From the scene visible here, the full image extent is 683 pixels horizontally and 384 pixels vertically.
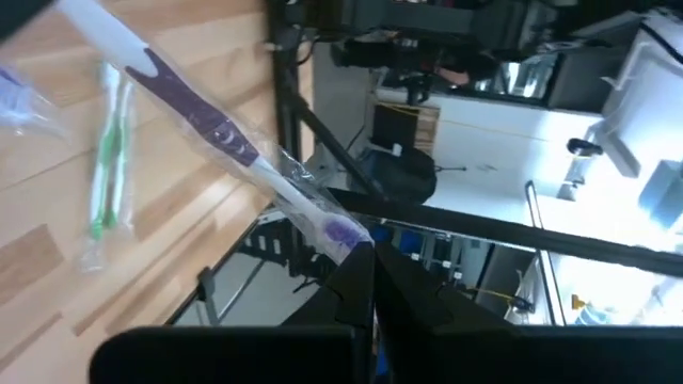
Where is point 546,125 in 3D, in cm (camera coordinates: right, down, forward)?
(247.9, -85.4, 419.0)

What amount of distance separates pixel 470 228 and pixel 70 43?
64.2 cm

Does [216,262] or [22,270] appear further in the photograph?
[216,262]

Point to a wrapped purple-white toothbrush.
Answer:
(231, 144)

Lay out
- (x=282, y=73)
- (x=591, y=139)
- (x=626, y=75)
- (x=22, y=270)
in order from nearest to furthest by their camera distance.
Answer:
(x=22, y=270) < (x=282, y=73) < (x=626, y=75) < (x=591, y=139)

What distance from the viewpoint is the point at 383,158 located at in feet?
9.957

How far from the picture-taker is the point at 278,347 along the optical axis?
3.5 centimetres

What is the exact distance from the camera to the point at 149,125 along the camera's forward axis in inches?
15.38

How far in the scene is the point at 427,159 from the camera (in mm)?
3148

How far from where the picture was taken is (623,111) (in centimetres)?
366.0

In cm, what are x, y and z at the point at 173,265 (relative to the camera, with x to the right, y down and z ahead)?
(-23.6, 9.7, 47.7)

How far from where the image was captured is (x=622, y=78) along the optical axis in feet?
12.206

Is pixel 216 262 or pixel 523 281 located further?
pixel 523 281

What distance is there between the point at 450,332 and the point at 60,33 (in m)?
0.377

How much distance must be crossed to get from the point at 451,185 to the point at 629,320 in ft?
7.883

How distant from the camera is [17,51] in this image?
10.27 inches

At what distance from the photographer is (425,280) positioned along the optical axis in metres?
0.076

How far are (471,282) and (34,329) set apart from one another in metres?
5.406
